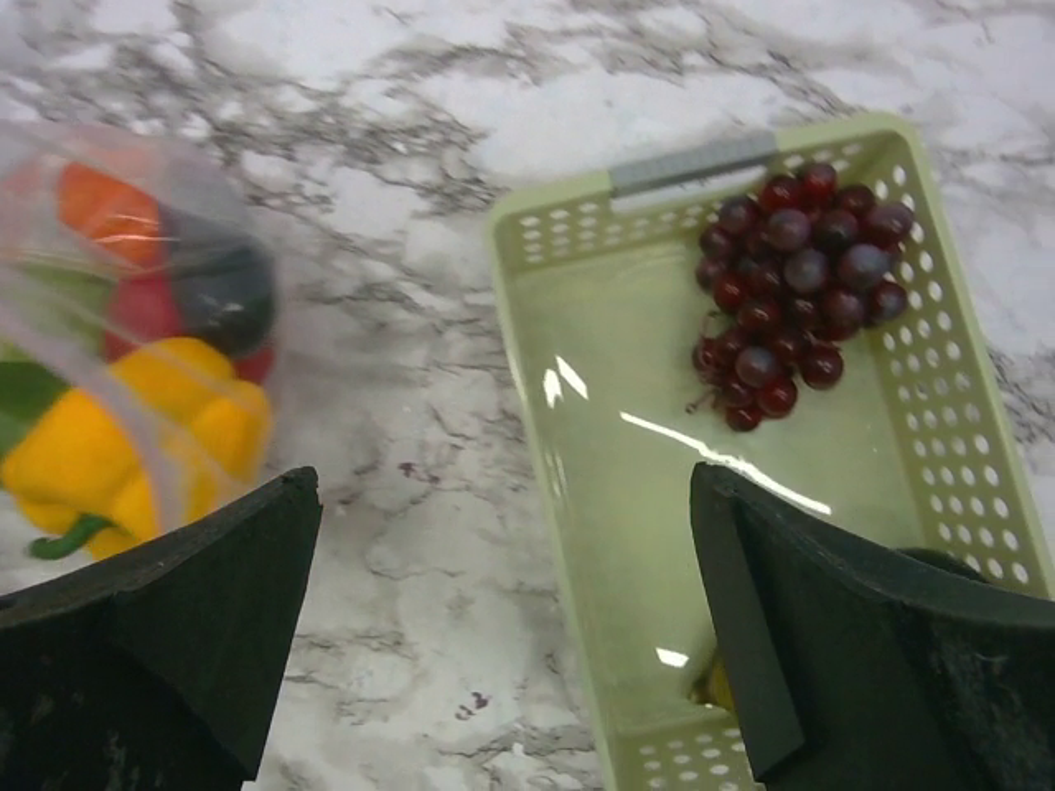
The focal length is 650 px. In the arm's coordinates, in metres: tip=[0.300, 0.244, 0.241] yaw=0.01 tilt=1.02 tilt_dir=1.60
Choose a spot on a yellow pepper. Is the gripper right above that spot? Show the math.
Yellow pepper: at (75, 477)
Where the gripper would land: (539, 492)
Error right in the picture ≈ -0.146 m
Error up in the picture ≈ 0.006 m
Picture right, in the arm's axes = (cos(yaw), sin(yaw)) = (cos(0.01), sin(0.01)) = (1.000, 0.010)
Picture up, in the arm's axes = (-sin(yaw), cos(yaw)) = (-0.010, 1.000)
Move = error right · picture right + error up · picture up = -0.146 · (1.000, 0.010) + 0.006 · (-0.010, 1.000) = (-0.146, 0.005) m
Target = tip + move = (0.300, 0.244) + (-0.146, 0.005) = (0.154, 0.249) m
Distance to move = √((-0.146)² + 0.005²) = 0.146 m
Lined up (within 0.02 m)? 0.146 ≥ 0.02, so no
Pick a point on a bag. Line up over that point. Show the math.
Bag: at (140, 292)
Where the gripper would land: (539, 492)
Error right in the picture ≈ -0.152 m
Error up in the picture ≈ 0.080 m
Picture right, in the arm's axes = (cos(yaw), sin(yaw)) = (cos(0.01), sin(0.01)) = (1.000, 0.010)
Picture up, in the arm's axes = (-sin(yaw), cos(yaw)) = (-0.010, 1.000)
Move = error right · picture right + error up · picture up = -0.152 · (1.000, 0.010) + 0.080 · (-0.010, 1.000) = (-0.153, 0.078) m
Target = tip + move = (0.300, 0.244) + (-0.153, 0.078) = (0.147, 0.322) m
Distance to move = √((-0.153)² + 0.078²) = 0.172 m
Lined up to begin with (within 0.02 m)? 0.172 ≥ 0.02, so no
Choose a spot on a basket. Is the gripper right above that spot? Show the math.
Basket: at (902, 457)
Where the gripper would land: (539, 492)
Error right in the picture ≈ 0.203 m
Error up in the picture ≈ 0.017 m
Picture right, in the arm's axes = (cos(yaw), sin(yaw)) = (cos(0.01), sin(0.01)) = (1.000, 0.010)
Picture up, in the arm's axes = (-sin(yaw), cos(yaw)) = (-0.010, 1.000)
Move = error right · picture right + error up · picture up = 0.203 · (1.000, 0.010) + 0.017 · (-0.010, 1.000) = (0.203, 0.019) m
Target = tip + move = (0.300, 0.244) + (0.203, 0.019) = (0.503, 0.263) m
Distance to move = √(0.203² + 0.019²) = 0.204 m
Lined up (within 0.02 m)? 0.204 ≥ 0.02, so no
